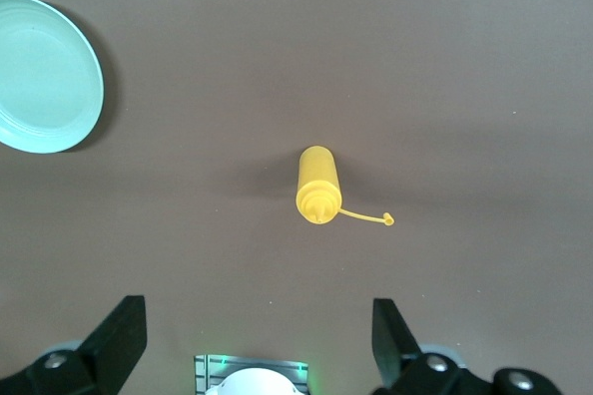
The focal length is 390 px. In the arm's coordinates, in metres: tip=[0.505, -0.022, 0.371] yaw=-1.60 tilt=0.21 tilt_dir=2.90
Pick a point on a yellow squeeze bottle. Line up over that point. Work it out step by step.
Yellow squeeze bottle: at (319, 199)
Where the gripper would land: (289, 123)
Offset right in the image: about 0.035 m
Offset up in the image: about -0.047 m
Image right, in the arm's axes = (cos(yaw), sin(yaw)) = (cos(-1.60), sin(-1.60)) = (-0.029, -1.000)
Image up, in the arm's axes = (-sin(yaw), cos(yaw)) = (1.000, -0.029)
Move = offset right * image right + offset up * image up = 0.035 * (-0.029, -1.000) + (-0.047) * (1.000, -0.029) = (-0.048, -0.034) m
New position = tip + move = (0.505, -0.022) + (-0.048, -0.034) = (0.457, -0.056) m
Length of the move = sqrt((-0.048)^2 + (-0.034)^2) = 0.059 m
Lined up before moving (within 0.02 m)? 0.059 >= 0.02, so no
